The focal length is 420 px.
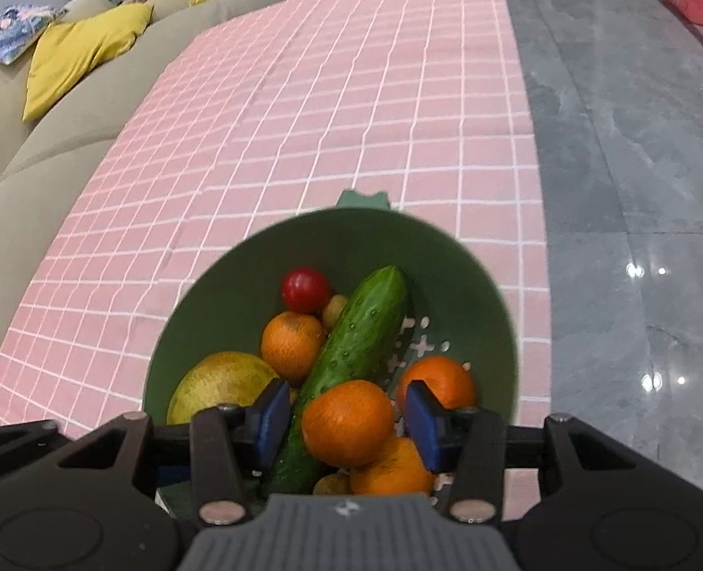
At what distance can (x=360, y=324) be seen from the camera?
237 mm

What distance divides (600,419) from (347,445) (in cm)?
56.8

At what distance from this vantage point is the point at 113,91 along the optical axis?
0.795 m

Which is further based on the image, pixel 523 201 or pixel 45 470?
pixel 523 201

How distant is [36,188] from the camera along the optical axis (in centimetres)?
67.2

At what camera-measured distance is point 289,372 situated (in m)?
0.249

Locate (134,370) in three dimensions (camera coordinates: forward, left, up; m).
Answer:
(0.331, 0.188, -0.073)

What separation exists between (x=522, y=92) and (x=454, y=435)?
393mm

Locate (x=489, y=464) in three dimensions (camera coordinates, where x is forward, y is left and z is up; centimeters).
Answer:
(7.1, -2.5, -3.3)

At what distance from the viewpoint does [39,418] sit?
13.37 inches

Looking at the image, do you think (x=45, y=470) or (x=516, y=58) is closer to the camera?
(x=45, y=470)

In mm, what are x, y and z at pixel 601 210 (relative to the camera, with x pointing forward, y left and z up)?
(738, -498, 149)

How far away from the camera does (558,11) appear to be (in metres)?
1.200

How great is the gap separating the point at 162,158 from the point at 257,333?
37.1 centimetres

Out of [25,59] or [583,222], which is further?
[25,59]

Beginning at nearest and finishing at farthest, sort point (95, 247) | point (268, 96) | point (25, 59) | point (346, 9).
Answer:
point (95, 247) → point (268, 96) → point (346, 9) → point (25, 59)

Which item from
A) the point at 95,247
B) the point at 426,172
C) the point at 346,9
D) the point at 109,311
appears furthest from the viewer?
the point at 346,9

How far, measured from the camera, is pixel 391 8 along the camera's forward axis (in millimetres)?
579

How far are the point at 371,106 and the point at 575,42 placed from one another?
1103mm

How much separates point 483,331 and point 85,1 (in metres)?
1.866

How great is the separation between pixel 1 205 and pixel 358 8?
846mm

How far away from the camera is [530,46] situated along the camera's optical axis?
1.106 m

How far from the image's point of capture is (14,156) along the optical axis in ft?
2.933
